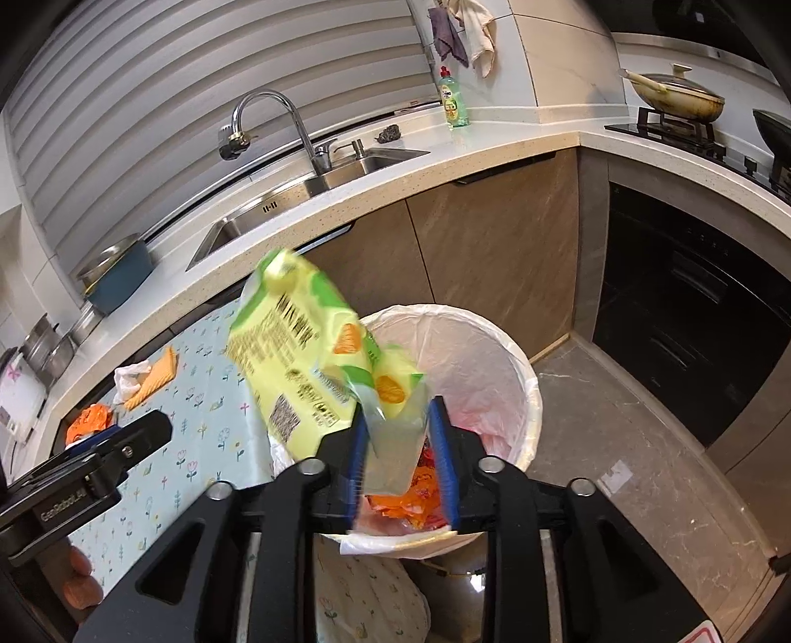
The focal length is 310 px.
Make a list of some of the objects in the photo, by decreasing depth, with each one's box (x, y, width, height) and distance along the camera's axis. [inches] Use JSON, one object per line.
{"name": "stainless steel sink", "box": [187, 148, 241, 122], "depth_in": 33.0}
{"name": "green dish soap bottle", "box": [439, 66, 30, 63], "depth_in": 30.2}
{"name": "chrome faucet", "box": [219, 89, 114, 86], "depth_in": 21.5}
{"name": "yellow cloth", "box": [124, 346, 53, 65], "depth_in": 14.3}
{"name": "white trash can", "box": [329, 304, 213, 255], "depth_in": 13.3}
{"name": "orange plastic wrapper", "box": [367, 446, 80, 85], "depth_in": 10.5}

